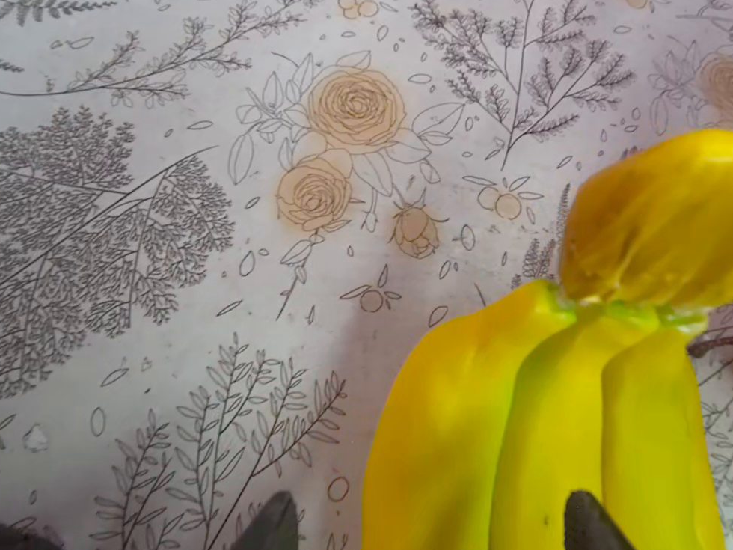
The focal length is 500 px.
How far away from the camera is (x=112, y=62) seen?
0.680 ft

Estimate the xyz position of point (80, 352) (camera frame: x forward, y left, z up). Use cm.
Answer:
(17.2, 8.6, -2.1)

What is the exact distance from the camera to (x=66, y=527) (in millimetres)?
158

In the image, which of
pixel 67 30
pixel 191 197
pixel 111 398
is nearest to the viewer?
pixel 111 398

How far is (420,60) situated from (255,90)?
69 mm

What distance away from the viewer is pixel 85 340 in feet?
0.569

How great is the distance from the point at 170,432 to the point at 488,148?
0.143 meters

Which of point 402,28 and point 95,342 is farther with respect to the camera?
point 402,28

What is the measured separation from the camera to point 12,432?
16.5 centimetres

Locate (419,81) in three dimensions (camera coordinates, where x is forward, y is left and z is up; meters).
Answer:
(0.206, -0.023, 0.077)

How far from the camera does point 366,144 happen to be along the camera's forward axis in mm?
196

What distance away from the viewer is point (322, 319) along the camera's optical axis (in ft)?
0.572

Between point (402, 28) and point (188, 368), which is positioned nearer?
point (188, 368)

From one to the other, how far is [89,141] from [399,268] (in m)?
0.121

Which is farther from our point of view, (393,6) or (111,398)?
(393,6)

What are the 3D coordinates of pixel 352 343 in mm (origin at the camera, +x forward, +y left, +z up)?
(172, 3, -21)

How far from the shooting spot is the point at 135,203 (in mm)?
188

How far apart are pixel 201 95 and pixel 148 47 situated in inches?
1.23

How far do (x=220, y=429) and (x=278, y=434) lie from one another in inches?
0.68

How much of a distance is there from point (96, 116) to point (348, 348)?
0.125m

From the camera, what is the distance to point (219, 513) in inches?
6.20

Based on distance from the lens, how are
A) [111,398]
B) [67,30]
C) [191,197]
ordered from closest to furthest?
1. [111,398]
2. [191,197]
3. [67,30]

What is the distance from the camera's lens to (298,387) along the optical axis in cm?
16.8
